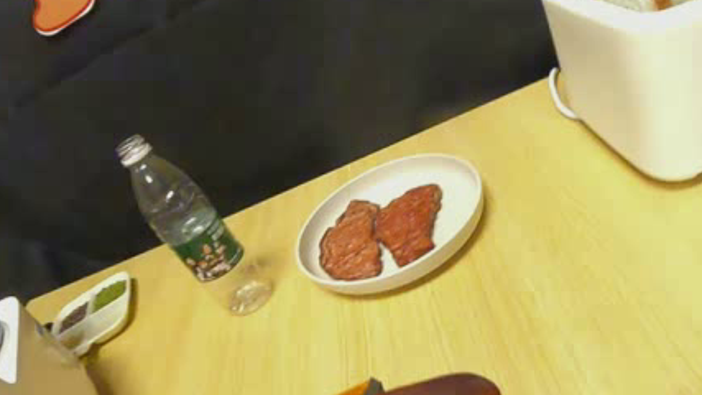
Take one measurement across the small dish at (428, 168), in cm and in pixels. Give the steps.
Physical size ≈ 19.9 cm
Opposite edges: (303, 271), (481, 182)
Apparent size = sqrt((481 - 303)^2 + (271 - 182)^2) = 199 px
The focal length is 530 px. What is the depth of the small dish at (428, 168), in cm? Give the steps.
Distance from the camera = focal length * physical size / apparent size = 530 * 19.9 / 199 = 53.0 cm
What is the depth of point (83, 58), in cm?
64.1
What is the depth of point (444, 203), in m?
0.507
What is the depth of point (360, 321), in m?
0.413
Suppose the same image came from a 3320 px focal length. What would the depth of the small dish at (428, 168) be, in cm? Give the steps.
Distance from the camera = focal length * physical size / apparent size = 3320 * 19.9 / 199 = 332.0 cm
